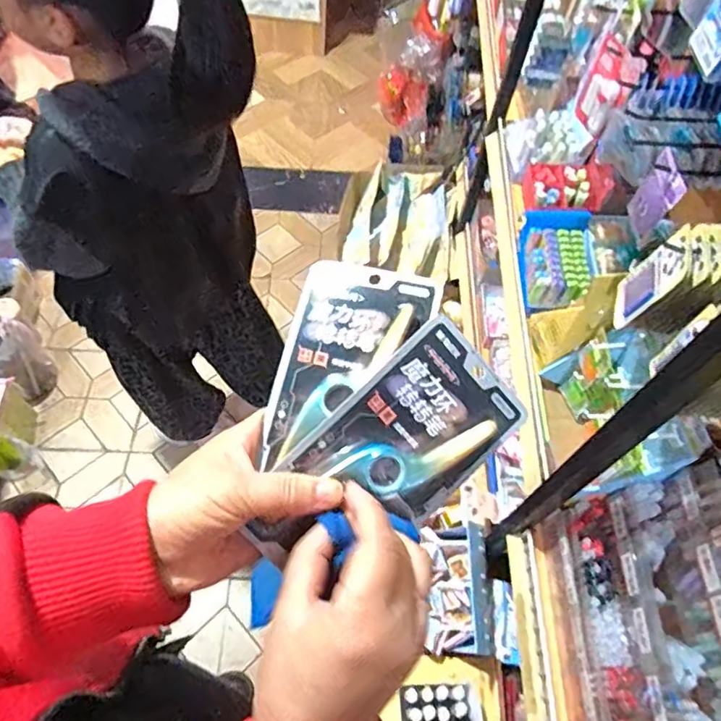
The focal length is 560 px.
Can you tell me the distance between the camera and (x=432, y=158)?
1634 millimetres

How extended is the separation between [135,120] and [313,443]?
0.49 m

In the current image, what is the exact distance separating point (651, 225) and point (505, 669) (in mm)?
804

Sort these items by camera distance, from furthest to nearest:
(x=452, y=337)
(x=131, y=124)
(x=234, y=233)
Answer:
(x=234, y=233) → (x=131, y=124) → (x=452, y=337)

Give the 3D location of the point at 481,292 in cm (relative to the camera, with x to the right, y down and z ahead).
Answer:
(29.5, -16.4, 135.4)

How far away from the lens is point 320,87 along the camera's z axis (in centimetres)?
216.3

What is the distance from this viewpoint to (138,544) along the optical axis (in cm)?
29.9

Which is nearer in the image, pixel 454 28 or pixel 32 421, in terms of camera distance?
pixel 32 421

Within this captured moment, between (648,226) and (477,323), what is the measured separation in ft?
2.19

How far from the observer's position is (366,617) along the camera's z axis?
0.818ft

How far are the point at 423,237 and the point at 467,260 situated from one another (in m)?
0.23

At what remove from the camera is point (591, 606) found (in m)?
0.74

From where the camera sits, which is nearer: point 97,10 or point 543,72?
point 97,10

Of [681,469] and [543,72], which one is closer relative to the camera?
[681,469]

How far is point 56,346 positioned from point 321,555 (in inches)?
58.95

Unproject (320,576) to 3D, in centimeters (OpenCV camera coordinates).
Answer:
(-2.1, 11.2, 28.9)

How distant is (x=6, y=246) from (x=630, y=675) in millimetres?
1871

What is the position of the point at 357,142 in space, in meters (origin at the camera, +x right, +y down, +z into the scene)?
(-0.009, -0.788, 2.012)

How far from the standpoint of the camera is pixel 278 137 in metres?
1.99

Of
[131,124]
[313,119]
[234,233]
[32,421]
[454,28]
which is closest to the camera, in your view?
[131,124]

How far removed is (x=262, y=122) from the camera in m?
1.97

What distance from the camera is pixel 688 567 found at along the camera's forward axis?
2.231ft

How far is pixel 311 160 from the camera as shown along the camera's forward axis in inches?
79.77
